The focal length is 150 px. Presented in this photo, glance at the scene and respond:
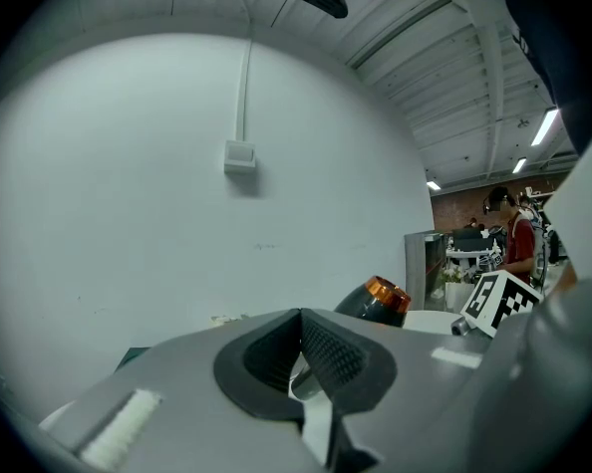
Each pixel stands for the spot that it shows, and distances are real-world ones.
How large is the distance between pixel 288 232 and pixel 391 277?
26.23 inches

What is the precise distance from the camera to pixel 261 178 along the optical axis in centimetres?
43.6

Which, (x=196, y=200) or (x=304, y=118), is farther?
(x=304, y=118)

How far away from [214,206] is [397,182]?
1058 millimetres

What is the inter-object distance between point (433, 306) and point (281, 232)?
128.6 centimetres

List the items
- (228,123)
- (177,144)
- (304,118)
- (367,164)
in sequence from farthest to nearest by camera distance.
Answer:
(367,164), (304,118), (228,123), (177,144)

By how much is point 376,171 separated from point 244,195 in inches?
28.41

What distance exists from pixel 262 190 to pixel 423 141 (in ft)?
11.191

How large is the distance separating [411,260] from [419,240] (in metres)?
0.137

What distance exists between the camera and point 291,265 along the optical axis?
0.462 m

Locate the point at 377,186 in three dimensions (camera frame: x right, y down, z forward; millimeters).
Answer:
(436, -272, 727)

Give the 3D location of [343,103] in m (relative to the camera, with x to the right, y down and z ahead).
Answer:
(0.265, -0.781, 0.682)

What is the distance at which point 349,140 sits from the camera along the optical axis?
2.142ft

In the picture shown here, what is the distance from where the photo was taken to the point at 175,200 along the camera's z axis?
0.323 m

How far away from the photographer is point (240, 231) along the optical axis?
39.8 cm

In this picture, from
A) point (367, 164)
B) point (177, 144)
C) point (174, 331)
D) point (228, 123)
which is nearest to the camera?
point (174, 331)

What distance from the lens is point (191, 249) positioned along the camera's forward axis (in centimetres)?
33.6

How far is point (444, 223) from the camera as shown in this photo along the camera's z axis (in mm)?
3612

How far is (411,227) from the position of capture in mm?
917

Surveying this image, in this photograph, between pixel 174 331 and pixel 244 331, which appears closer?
pixel 244 331

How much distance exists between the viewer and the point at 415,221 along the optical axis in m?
0.968

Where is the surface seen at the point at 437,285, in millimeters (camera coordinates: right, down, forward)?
(1216, 424, 964)

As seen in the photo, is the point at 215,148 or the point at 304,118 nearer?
the point at 215,148
